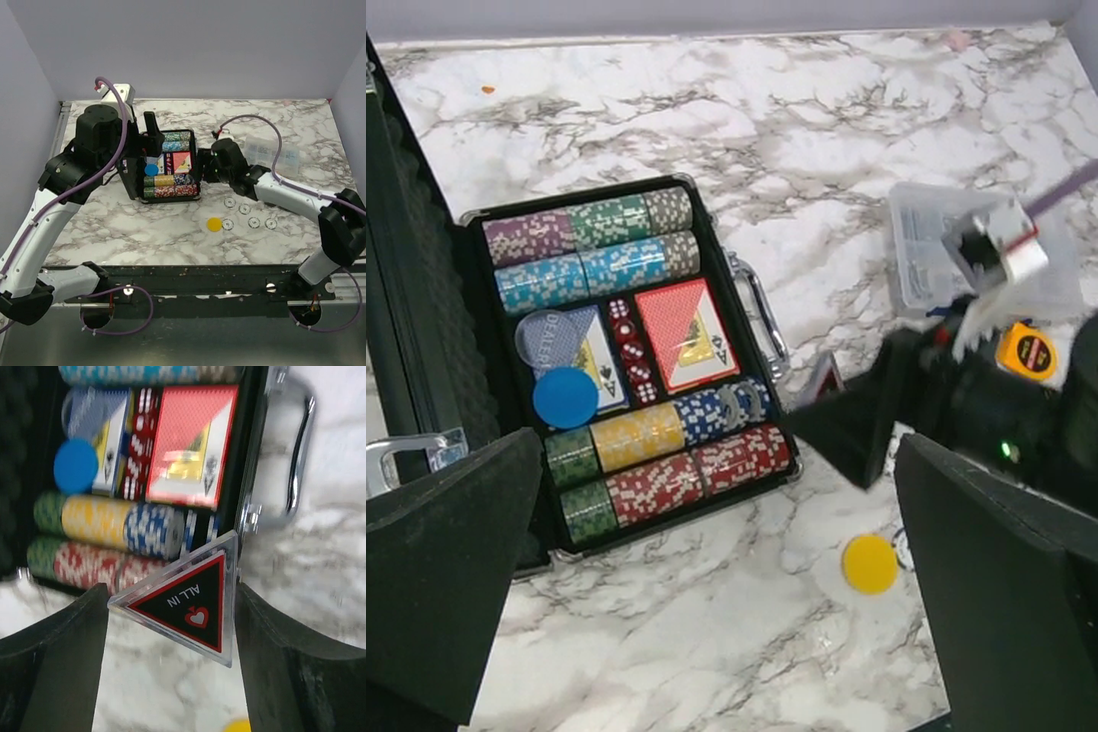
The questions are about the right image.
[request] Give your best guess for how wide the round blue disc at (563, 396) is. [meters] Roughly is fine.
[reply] 0.05
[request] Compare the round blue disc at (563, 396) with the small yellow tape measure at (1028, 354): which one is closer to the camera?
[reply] round blue disc
